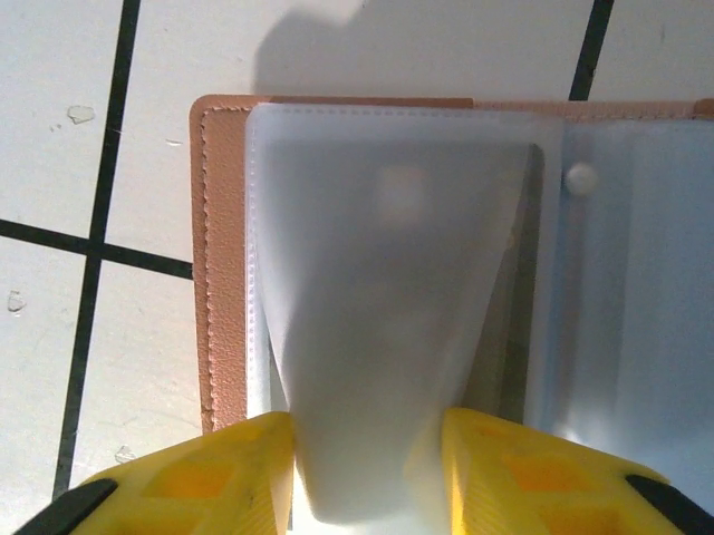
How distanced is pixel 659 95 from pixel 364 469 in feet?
0.32

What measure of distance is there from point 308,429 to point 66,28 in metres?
0.10

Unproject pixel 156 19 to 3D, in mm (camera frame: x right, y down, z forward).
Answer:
(-44, -56, 97)

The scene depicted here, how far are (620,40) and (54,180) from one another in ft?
0.42

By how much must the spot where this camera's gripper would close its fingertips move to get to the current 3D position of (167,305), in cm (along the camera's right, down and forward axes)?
(-4.7, -2.6, 1.1)

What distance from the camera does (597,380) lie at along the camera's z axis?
0.295 feet

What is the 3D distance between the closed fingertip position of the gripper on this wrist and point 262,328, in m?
0.03

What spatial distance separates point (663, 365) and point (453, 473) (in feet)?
0.16

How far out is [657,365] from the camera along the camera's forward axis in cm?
8.9

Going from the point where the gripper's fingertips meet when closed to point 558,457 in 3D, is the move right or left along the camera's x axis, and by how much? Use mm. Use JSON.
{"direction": "right", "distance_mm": 30}

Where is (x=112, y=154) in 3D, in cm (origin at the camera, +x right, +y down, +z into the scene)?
(-5.6, -2.7, 10.1)

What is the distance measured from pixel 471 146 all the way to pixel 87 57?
0.09 m

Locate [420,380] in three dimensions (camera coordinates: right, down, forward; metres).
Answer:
(0.012, 0.021, 0.086)

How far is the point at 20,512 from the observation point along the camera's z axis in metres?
0.11

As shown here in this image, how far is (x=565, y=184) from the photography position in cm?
8.6

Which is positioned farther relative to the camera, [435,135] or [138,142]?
[138,142]

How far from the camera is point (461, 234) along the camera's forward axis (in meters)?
0.08

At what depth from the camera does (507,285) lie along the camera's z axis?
0.291 feet

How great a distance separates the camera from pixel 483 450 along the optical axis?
7.1 centimetres

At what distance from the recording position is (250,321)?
0.325 ft

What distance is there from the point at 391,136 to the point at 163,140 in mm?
54

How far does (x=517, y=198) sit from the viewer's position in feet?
0.28
